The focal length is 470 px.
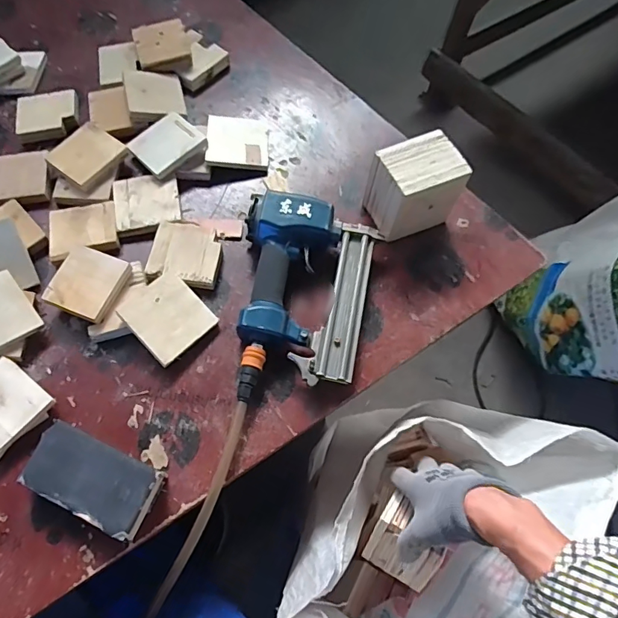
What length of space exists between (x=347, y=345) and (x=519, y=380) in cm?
85.3

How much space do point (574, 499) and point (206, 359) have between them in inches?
17.62

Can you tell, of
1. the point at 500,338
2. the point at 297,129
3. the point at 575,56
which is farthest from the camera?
the point at 575,56

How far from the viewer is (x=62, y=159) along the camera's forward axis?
0.64 meters

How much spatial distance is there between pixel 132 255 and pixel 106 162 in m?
0.14

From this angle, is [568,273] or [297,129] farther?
[568,273]

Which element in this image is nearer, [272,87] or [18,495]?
[18,495]

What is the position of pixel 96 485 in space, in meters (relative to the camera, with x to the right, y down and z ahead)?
(-0.219, 0.181, 0.439)

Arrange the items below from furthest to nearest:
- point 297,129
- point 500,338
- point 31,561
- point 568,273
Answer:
point 500,338
point 568,273
point 297,129
point 31,561

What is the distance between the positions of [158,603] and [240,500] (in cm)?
54.4

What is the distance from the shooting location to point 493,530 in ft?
1.37

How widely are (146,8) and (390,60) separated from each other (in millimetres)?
1494

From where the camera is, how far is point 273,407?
0.53m

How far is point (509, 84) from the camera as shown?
5.405 ft

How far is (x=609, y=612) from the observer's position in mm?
324

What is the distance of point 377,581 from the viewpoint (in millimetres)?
727

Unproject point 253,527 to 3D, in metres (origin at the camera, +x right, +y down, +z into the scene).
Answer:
(-0.131, 0.511, 1.034)

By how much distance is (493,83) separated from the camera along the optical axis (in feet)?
5.55

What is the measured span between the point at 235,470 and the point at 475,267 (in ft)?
1.30

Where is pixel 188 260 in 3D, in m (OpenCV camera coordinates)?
(-0.156, -0.061, 0.590)

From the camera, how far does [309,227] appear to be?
23.04 inches

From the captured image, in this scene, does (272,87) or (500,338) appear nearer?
(272,87)

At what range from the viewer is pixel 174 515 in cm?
46.5
